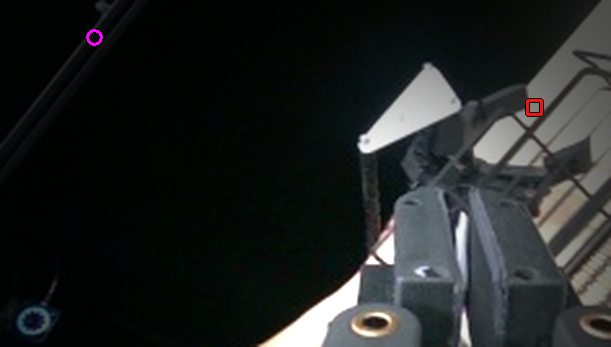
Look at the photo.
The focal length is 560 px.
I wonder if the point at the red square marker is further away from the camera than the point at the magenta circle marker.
No.
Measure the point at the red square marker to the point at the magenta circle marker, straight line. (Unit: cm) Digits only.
75.3
